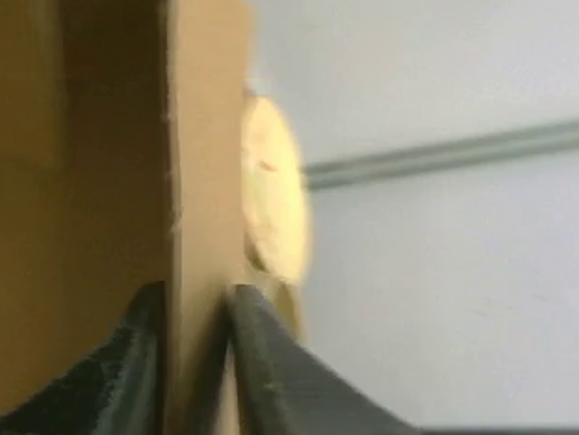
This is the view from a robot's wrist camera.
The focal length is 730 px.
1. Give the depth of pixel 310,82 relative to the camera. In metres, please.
Approx. 0.862 metres.
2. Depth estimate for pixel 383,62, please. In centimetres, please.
Approx. 83.0 centimetres.
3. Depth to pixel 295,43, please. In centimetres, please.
Approx. 82.3 centimetres.
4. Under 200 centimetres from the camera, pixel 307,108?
Yes.
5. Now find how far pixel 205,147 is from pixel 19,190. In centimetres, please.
Approx. 6.4 centimetres.
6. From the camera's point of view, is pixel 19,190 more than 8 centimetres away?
Yes.
